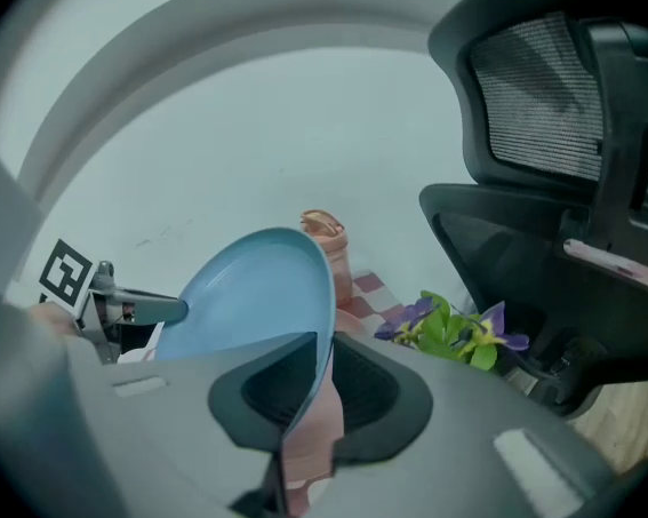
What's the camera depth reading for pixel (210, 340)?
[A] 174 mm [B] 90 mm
[A]
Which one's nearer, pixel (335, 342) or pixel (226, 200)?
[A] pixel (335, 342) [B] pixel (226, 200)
[A]
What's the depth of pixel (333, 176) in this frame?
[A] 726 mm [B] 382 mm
[B]
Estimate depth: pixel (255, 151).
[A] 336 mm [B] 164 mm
[A]
